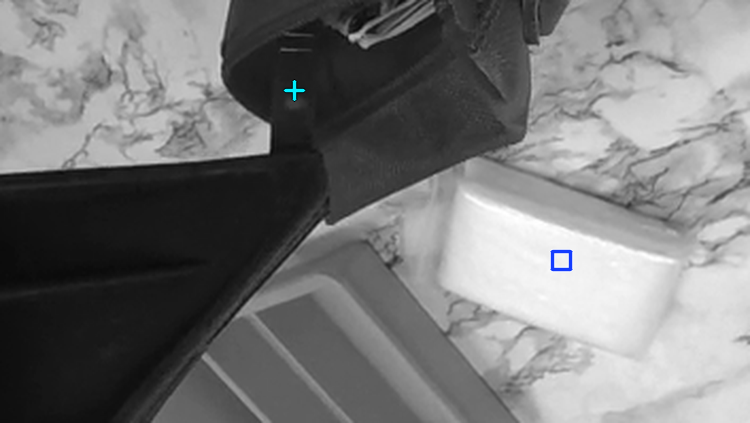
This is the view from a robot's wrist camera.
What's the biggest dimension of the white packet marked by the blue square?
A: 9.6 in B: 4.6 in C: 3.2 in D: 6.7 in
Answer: B
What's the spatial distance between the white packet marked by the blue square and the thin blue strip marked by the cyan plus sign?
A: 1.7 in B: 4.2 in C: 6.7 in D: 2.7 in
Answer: C
